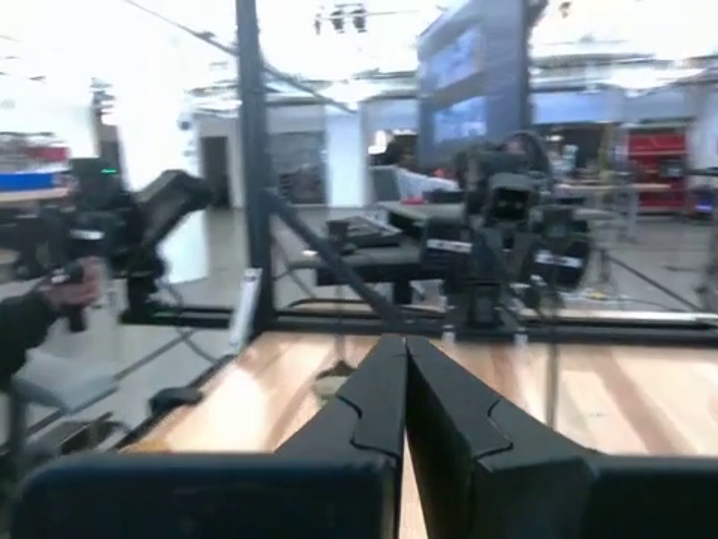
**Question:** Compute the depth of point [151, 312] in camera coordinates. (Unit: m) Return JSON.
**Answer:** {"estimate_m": 0.869}

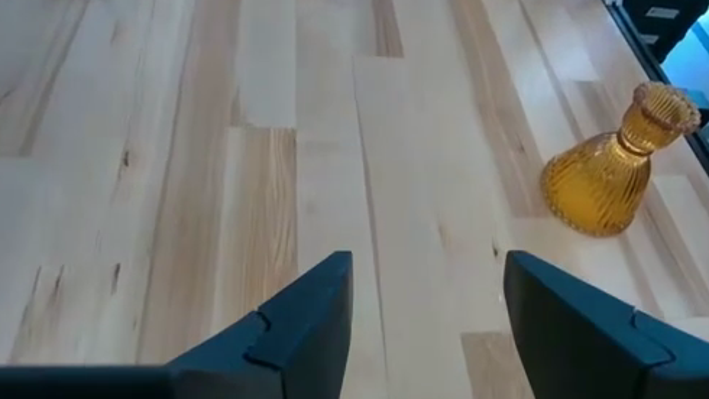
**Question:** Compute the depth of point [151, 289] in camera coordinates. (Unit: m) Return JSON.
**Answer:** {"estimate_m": 0.260}

